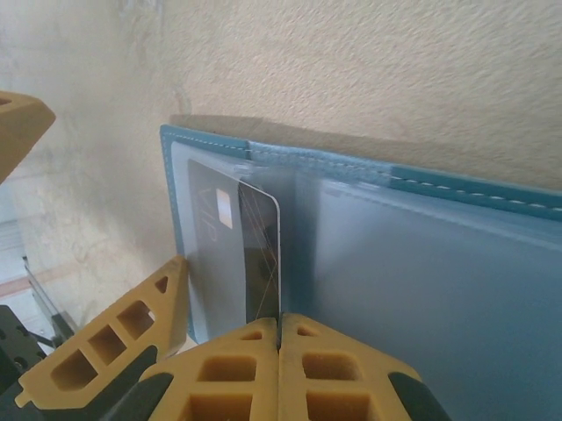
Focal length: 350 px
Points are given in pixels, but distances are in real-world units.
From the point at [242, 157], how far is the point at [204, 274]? ~2.1 inches
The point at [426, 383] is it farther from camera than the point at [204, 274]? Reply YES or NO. NO
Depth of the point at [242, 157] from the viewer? ~4.3 inches
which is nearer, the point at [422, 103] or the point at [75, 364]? the point at [422, 103]
